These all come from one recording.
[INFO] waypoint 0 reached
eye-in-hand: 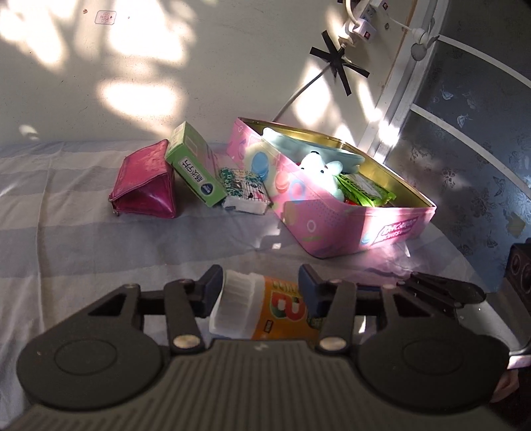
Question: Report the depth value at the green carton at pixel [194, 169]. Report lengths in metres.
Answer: 0.243m

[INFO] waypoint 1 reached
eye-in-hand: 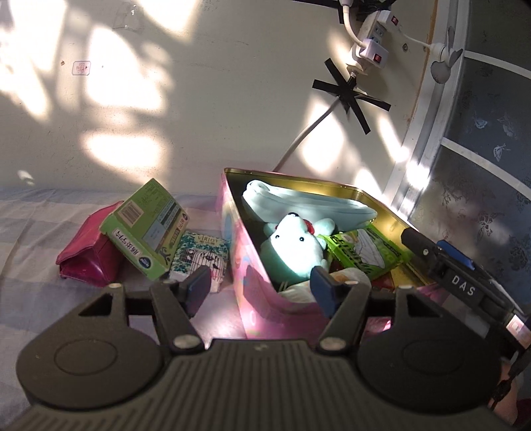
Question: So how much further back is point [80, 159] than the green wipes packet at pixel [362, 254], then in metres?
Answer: 0.053m

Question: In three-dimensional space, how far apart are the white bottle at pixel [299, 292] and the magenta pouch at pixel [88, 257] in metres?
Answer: 0.201m

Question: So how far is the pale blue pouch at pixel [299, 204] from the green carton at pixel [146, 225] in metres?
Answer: 0.194m

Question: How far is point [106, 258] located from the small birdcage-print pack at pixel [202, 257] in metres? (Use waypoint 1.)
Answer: 0.102m

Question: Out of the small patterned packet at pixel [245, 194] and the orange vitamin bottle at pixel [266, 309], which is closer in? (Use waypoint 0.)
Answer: the orange vitamin bottle

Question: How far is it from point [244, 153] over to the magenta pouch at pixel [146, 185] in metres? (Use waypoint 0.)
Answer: 0.197m

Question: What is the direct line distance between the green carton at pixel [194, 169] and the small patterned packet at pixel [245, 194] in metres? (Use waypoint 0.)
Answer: 0.072m

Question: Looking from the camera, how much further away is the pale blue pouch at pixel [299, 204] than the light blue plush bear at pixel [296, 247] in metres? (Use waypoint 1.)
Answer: 0.067m

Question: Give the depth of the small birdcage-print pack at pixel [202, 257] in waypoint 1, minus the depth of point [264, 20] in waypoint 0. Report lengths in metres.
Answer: -0.102m

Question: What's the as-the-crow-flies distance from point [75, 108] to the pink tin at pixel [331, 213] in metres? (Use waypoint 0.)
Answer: 0.418m

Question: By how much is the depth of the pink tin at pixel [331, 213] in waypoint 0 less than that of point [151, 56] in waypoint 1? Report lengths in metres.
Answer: 0.062m

